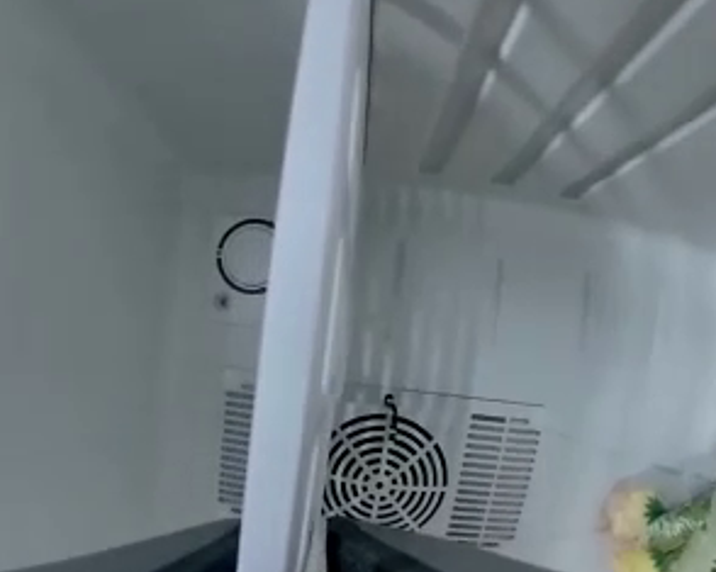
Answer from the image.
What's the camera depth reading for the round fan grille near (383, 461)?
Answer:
200 mm
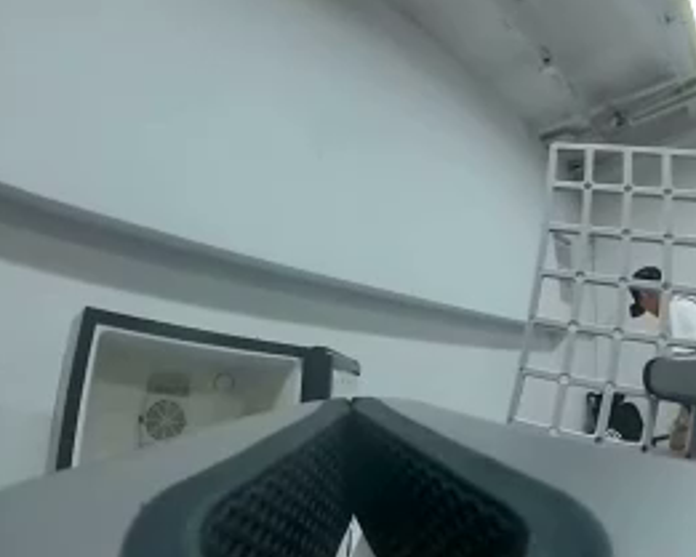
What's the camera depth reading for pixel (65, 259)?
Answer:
892 mm
